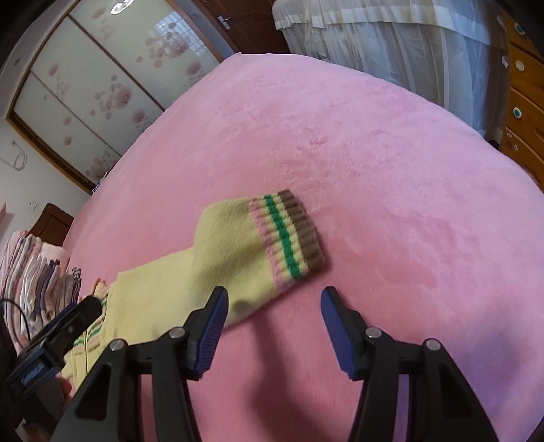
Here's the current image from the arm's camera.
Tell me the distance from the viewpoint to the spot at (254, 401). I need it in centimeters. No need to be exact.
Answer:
9 cm.
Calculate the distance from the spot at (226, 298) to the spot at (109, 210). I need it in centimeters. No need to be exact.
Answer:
Estimated: 68 cm.
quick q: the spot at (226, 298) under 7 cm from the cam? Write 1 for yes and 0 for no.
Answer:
0
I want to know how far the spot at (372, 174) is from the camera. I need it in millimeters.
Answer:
Approximately 138 mm.
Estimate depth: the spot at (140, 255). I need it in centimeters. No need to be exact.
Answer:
Somewhere near 25 cm.
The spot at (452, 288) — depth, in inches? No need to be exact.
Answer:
The depth is 3 in.
